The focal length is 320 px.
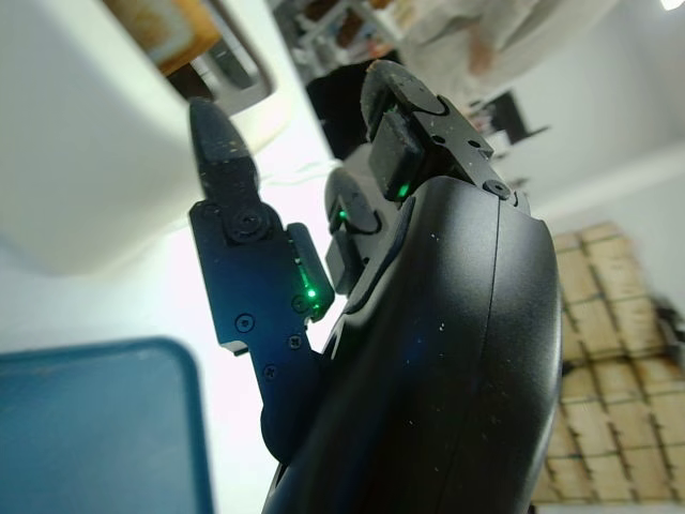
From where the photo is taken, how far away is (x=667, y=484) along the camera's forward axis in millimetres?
2091

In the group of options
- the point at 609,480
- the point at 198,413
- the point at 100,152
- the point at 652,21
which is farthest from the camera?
the point at 652,21

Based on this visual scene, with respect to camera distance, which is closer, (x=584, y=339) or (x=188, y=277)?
(x=188, y=277)

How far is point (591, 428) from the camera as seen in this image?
238.4cm

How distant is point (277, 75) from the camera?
210 millimetres

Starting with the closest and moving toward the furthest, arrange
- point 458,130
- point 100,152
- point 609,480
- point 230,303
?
point 230,303
point 458,130
point 100,152
point 609,480

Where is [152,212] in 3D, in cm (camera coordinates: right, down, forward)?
(-9.2, -2.0, 16.6)

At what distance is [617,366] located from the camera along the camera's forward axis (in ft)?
7.871

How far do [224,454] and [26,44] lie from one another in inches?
10.43

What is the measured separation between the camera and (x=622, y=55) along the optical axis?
9.113 ft

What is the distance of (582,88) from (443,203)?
157.54 inches

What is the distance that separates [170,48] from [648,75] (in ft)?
13.336

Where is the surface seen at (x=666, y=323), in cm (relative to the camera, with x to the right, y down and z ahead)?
(250.4, 54.3, 232.8)

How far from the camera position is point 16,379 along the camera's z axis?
16.8 centimetres

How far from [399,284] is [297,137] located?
52.0 cm

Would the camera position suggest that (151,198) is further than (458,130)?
Yes

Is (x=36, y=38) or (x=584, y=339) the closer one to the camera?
(x=36, y=38)

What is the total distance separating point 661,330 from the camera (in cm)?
233.2

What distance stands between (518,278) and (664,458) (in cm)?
340.5

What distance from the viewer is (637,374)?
7.582 ft

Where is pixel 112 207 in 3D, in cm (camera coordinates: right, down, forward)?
(-10.8, -2.2, 15.9)

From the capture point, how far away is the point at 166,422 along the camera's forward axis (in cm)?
21.7

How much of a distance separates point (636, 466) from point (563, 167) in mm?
2472
